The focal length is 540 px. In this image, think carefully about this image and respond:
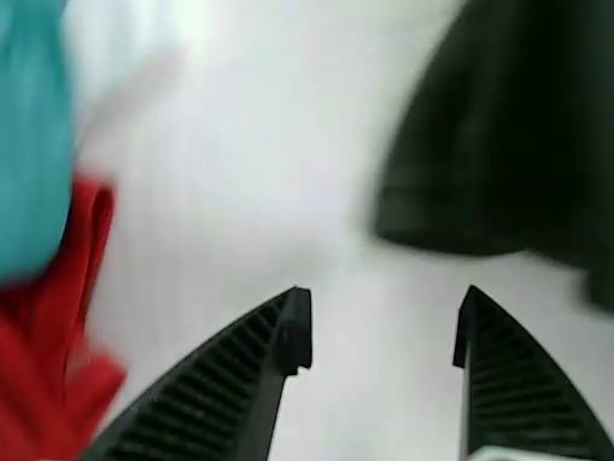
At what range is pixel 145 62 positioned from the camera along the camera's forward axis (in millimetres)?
190

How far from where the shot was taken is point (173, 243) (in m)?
0.204

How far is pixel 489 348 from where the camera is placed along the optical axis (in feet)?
0.347

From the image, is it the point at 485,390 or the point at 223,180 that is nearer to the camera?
the point at 485,390

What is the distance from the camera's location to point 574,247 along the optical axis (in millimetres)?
168

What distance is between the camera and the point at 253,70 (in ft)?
0.643

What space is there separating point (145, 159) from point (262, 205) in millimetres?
48

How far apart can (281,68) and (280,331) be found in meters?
0.110

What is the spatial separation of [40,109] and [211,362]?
0.428ft

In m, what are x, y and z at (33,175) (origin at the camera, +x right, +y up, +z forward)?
(-0.088, 0.018, 0.181)

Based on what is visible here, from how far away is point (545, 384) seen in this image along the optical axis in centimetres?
9.3

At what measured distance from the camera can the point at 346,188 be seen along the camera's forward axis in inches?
7.43

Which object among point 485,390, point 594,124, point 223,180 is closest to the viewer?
point 485,390

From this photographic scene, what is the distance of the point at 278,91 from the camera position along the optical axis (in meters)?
0.194

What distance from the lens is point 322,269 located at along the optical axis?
191mm

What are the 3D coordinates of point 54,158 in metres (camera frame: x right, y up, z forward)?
(-0.085, 0.024, 0.190)

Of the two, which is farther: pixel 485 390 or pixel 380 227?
pixel 380 227

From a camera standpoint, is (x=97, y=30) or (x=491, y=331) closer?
(x=491, y=331)

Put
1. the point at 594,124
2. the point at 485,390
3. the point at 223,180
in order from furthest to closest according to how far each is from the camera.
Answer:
the point at 223,180
the point at 594,124
the point at 485,390

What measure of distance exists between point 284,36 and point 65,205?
95mm

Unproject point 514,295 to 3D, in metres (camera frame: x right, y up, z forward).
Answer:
(0.068, -0.021, 0.176)

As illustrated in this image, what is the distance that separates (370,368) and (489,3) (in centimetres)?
12.7

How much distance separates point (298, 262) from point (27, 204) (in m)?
0.088
